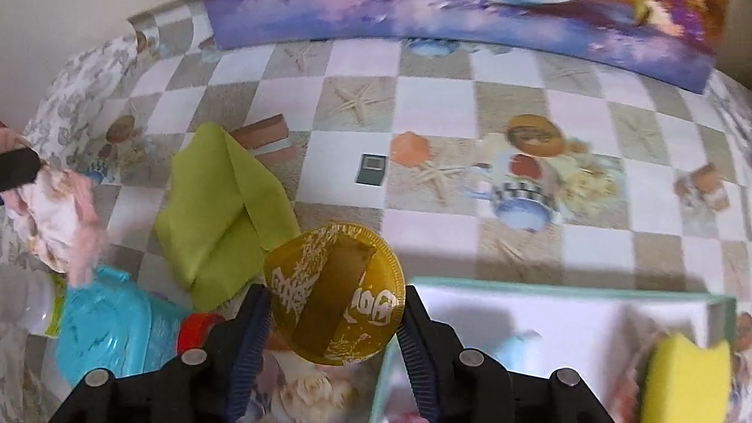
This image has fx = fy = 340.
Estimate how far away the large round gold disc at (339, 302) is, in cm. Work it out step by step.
True span ≈ 4.8 cm
Edges: (323, 225), (352, 363)
Span in pixels = √((352 - 323)² + (363 - 225)²) = 141 px
Depth = focal length · true span / span in pixels = 340 · 4.8 / 141 = 11.6 cm
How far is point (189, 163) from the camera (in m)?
0.283
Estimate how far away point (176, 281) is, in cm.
24.8
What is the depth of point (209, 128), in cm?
29.6
